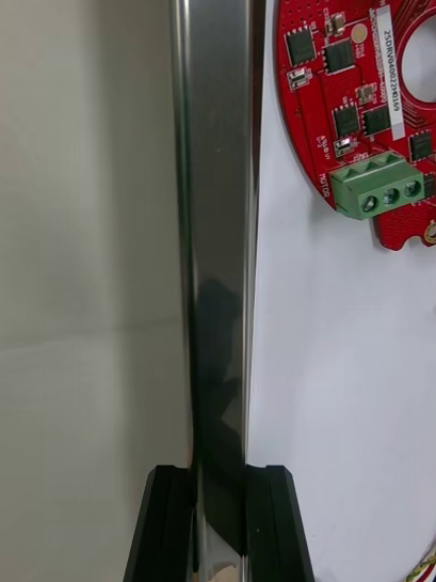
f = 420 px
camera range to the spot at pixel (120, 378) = 131 millimeters.
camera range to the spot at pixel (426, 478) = 196 millimeters.
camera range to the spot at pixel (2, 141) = 95 millimeters.
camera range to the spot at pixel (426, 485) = 198 millimeters.
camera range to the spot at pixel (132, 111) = 100 millimeters.
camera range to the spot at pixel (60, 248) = 108 millimeters.
